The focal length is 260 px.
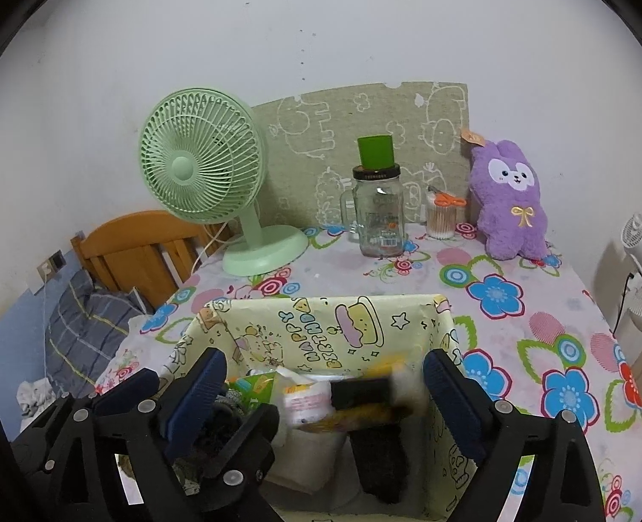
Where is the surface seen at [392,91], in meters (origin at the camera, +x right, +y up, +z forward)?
(0.126, 0.307, 0.388)

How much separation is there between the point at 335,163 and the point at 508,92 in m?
0.381

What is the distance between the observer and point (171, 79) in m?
0.436

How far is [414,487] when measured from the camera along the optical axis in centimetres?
12.1

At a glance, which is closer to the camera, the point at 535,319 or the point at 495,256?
the point at 535,319

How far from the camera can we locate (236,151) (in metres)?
0.304

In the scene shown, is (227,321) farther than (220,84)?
No

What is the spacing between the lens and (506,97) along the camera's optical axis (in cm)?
32.3

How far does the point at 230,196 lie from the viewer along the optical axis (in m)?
0.343

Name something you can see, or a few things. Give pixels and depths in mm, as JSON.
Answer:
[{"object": "box", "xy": [326, 323], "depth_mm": 191}, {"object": "purple plush", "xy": [512, 204], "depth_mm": 317}]

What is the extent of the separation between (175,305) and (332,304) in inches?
13.43

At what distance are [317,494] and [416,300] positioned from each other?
161 mm

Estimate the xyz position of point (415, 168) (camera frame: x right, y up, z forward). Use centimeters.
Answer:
(17.7, 17.8, 45.4)

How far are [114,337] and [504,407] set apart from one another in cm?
93.4

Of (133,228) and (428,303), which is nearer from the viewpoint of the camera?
(428,303)

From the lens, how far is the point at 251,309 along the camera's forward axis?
0.197 meters

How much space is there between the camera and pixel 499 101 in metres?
0.333

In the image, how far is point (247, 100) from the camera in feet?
1.476
